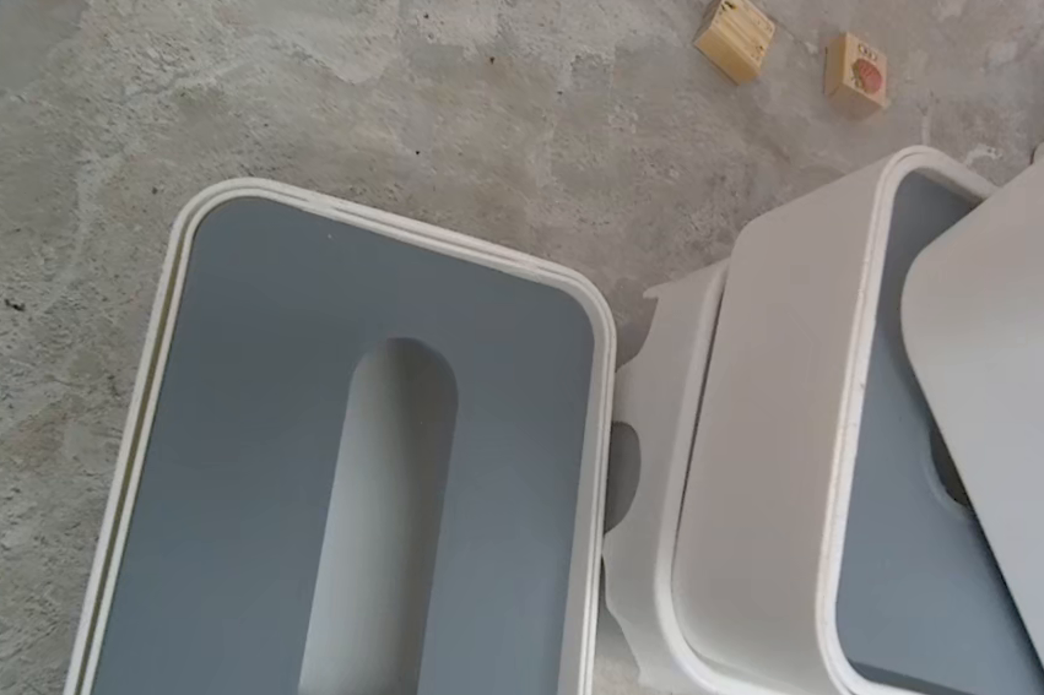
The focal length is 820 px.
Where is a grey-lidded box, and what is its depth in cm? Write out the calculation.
Position in the image: (258, 450)
Endpoints: (92, 569), (590, 685)
Size in the image = sqrt((590 - 92)^2 + (685 - 569)^2) = 511 px
True size ≈ 12.3 cm
Depth = focal length * true size / size in the image = 820 * 12.3 / 511 = 19.7 cm
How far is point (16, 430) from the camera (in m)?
0.220
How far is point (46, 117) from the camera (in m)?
0.238
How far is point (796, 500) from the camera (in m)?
0.178
